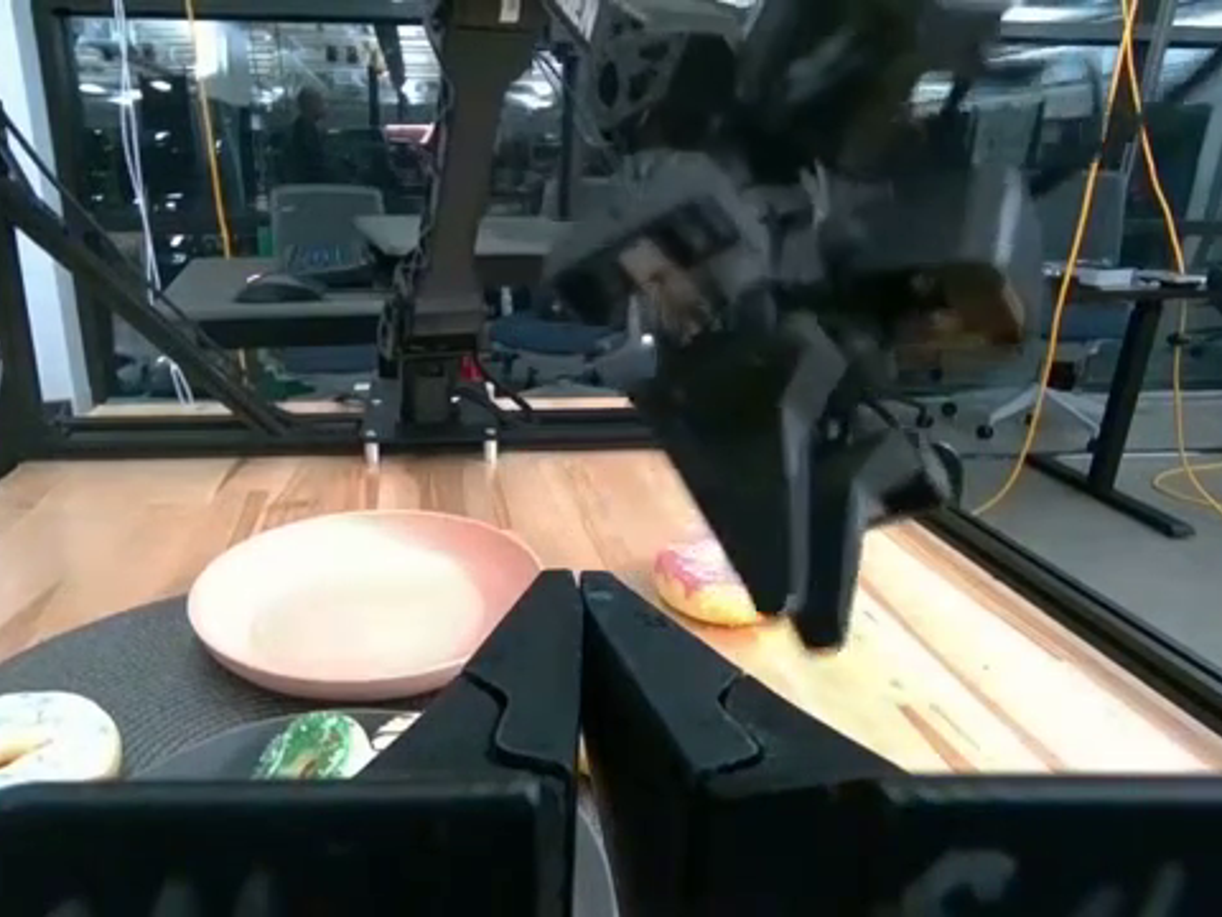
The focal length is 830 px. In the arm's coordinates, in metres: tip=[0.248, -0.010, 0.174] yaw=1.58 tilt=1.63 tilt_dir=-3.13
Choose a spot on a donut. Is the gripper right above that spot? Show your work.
Donut: at (29, 737)
Going straight down, the gripper lands: below the picture
Error right in the picture ≈ -0.203 m
Error up in the picture ≈ 0.186 m
Picture right, in the arm's axes = (cos(yaw), sin(yaw)) = (cos(1.58), sin(1.58)) = (-0.009, 1.000)
Picture up, in the arm's axes = (-sin(yaw), cos(yaw)) = (-1.000, -0.009)
Move = error right × picture right + error up × picture up = -0.203 × (-0.009, 1.000) + 0.186 × (-1.000, -0.009) = (-0.184, -0.205) m
Goal = tip + move = (0.248, -0.010) + (-0.184, -0.205) = (0.064, -0.215) m
Length of the move = √((-0.184)² + (-0.205)²) = 0.275 m
Lined up (within 0.02 m)? 0.275 ≥ 0.02, so no
